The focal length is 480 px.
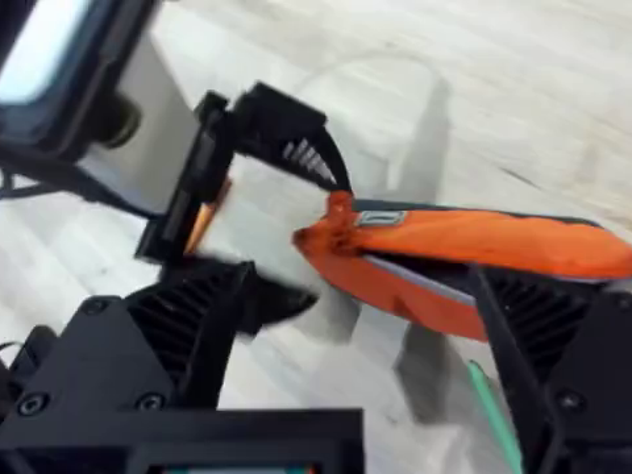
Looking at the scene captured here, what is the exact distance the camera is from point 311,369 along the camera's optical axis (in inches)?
16.18

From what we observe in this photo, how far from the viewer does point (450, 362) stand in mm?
359

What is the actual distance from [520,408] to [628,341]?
0.107 feet

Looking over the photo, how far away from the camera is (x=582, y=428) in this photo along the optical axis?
0.10 meters

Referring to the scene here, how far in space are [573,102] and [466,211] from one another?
0.411ft

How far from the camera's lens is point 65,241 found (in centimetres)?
58.3

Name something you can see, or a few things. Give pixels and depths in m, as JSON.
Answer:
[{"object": "bag", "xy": [483, 244], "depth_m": 0.277}]

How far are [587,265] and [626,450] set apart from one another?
191mm

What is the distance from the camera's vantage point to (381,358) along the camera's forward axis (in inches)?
15.16

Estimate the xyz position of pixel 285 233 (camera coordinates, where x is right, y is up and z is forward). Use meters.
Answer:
(-0.028, 0.003, 0.450)

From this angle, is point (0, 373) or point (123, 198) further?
point (0, 373)

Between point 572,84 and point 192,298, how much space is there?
33.9cm

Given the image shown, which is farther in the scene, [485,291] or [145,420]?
[485,291]

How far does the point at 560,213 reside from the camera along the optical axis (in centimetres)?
34.4

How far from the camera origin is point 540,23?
0.38 m

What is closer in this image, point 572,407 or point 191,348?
point 572,407

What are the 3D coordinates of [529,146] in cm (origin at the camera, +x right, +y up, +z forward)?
(16.7, 7.1, 36.3)

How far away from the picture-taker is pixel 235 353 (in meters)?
0.45
